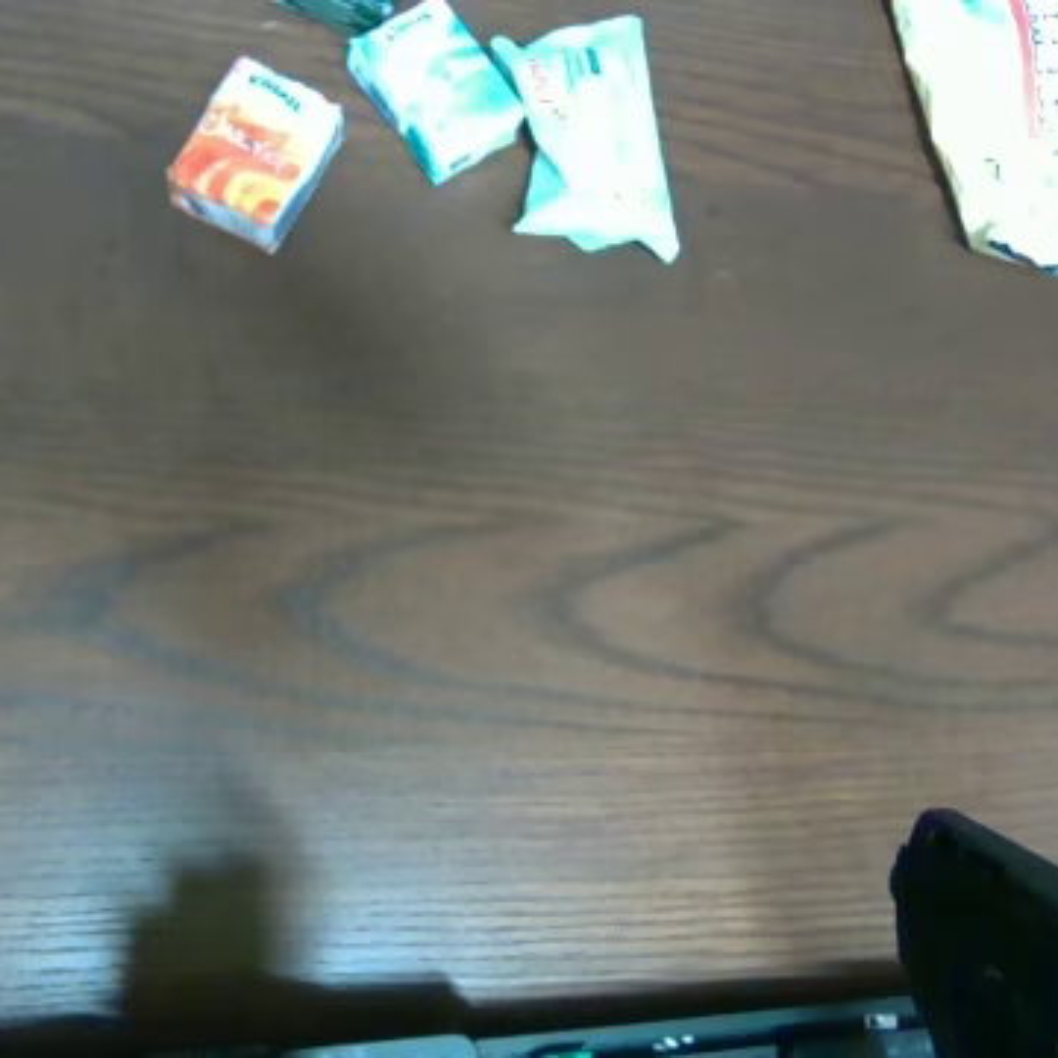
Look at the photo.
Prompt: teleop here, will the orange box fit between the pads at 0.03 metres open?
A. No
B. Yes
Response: A

